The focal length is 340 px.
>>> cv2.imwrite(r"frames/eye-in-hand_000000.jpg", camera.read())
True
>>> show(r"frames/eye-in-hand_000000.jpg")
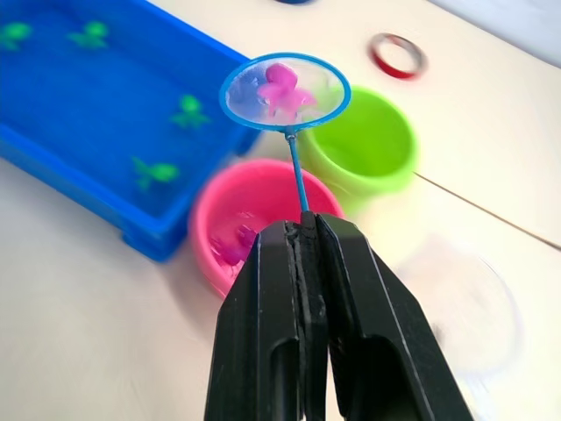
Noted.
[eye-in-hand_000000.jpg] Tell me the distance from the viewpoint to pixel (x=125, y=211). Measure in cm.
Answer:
26.4
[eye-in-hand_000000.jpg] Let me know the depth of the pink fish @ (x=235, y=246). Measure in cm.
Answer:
30.9
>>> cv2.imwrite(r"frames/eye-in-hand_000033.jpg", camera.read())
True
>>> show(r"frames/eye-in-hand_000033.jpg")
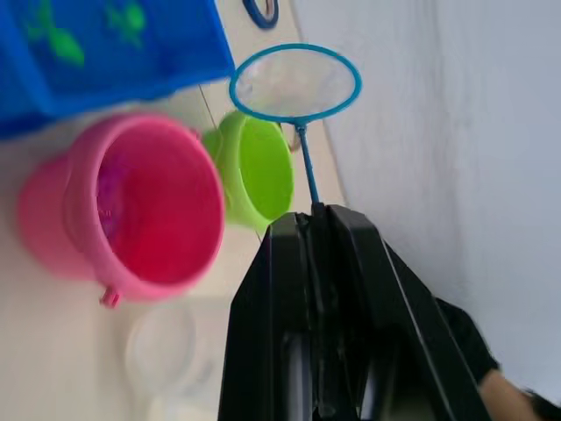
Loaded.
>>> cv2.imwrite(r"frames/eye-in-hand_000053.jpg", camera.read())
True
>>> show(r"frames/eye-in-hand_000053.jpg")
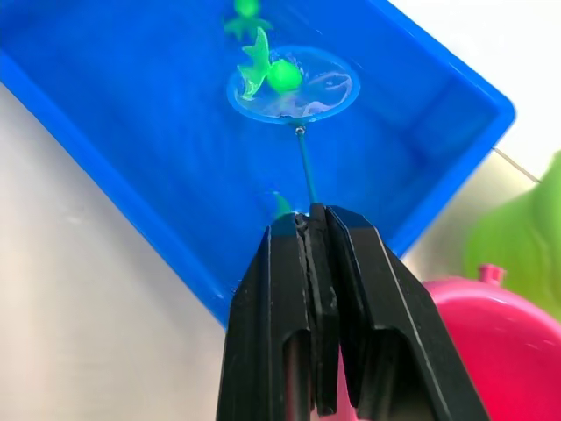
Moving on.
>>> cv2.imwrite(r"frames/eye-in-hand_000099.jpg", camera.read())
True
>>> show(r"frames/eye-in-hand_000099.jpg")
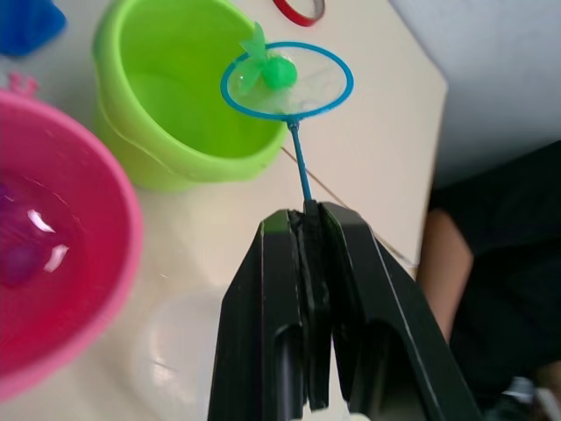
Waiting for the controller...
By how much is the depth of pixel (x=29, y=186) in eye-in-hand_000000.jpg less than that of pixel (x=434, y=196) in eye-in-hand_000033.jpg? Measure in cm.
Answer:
49.9
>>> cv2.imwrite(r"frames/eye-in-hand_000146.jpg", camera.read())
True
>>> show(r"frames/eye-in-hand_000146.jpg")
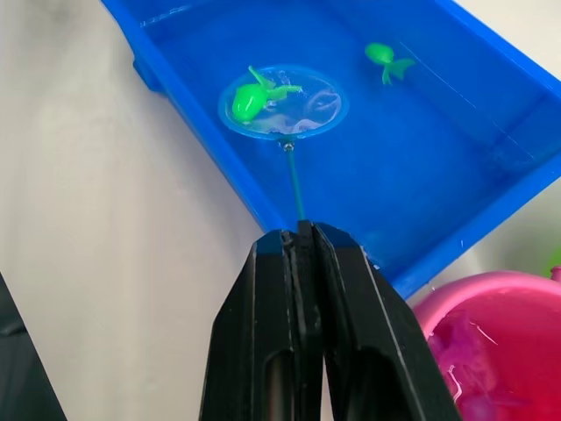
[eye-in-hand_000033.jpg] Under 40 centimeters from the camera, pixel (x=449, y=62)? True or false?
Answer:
false
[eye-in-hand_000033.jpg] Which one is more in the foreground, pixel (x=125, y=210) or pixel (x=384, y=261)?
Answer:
pixel (x=384, y=261)
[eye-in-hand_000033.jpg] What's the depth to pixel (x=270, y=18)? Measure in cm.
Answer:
59.2
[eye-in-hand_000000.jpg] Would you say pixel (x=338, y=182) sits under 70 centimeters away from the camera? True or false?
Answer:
true
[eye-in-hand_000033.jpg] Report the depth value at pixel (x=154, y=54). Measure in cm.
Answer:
32.2
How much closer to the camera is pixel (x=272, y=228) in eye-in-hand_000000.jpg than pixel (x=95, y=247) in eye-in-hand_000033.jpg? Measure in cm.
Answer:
11.1
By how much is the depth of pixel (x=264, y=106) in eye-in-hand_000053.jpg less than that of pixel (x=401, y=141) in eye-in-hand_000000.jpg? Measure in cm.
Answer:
13.0
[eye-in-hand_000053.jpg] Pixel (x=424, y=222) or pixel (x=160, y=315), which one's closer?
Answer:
pixel (x=424, y=222)
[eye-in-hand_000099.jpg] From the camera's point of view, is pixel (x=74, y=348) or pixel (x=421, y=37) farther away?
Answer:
pixel (x=421, y=37)
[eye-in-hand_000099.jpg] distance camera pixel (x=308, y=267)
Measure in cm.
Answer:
7.2
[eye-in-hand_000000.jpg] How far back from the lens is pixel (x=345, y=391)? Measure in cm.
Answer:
6.3
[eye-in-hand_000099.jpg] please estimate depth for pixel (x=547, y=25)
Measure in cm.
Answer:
55.0
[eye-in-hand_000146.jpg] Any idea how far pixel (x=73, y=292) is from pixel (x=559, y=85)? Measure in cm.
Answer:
32.6
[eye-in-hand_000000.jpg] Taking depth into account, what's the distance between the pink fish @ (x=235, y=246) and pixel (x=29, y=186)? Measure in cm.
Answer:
19.2
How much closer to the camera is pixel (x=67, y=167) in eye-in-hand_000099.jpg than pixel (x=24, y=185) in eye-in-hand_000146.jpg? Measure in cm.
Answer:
7.6
